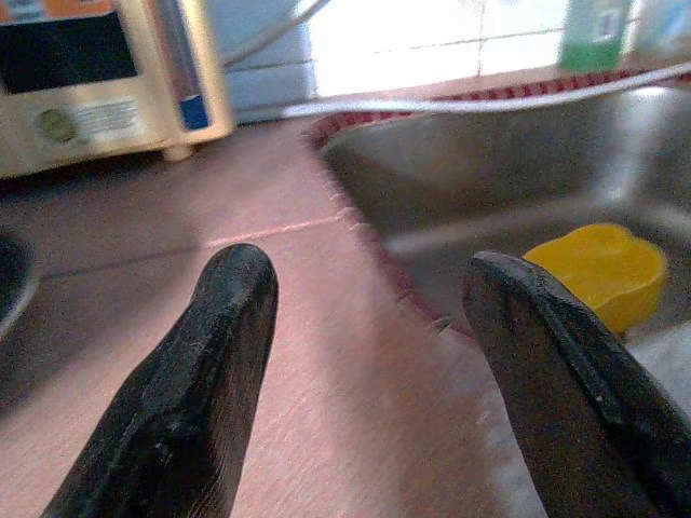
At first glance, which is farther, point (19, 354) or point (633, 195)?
point (633, 195)

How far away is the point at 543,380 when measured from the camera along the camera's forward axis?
72mm

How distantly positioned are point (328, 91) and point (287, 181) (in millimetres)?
222

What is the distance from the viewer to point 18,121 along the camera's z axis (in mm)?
250

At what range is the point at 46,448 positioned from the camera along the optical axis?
0.420 ft

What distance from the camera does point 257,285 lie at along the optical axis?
0.289 feet

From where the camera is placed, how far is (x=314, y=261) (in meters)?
0.202

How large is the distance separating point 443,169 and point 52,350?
0.364m

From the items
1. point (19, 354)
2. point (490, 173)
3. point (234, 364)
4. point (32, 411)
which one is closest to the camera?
point (234, 364)

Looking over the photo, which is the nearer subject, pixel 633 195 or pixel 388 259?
pixel 388 259

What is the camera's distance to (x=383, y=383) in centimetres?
14.0

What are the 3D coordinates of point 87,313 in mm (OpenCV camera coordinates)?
(-105, 21, 178)

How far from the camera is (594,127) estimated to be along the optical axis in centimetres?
46.3

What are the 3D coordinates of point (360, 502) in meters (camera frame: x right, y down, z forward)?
(0.003, 0.060, 0.109)

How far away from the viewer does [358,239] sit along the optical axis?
218mm

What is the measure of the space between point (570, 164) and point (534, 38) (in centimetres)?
15.6

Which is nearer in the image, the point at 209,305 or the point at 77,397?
the point at 209,305

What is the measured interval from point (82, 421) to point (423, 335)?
114 mm

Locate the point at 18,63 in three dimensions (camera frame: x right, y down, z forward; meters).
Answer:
(-0.178, -0.108, 0.237)

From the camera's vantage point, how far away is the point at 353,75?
46.0 cm

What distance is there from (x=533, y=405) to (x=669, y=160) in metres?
0.506

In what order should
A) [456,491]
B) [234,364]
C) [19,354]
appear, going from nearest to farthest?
[234,364] < [456,491] < [19,354]

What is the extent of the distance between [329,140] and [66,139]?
7.58 inches
